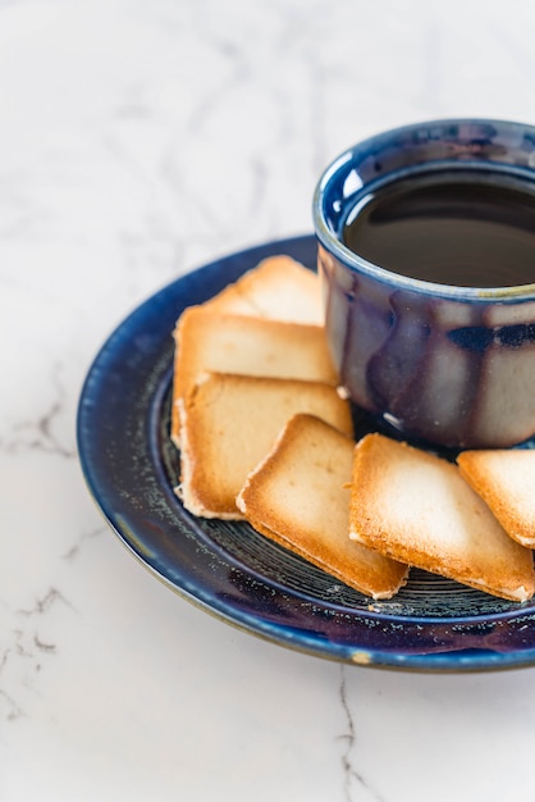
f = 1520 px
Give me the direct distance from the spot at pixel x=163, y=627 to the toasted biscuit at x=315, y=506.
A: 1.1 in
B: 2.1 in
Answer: B
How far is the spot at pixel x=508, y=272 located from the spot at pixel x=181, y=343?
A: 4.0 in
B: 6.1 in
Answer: A
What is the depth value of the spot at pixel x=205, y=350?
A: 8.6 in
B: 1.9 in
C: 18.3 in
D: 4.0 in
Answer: C
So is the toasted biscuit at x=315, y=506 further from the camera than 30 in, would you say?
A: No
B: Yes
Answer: A
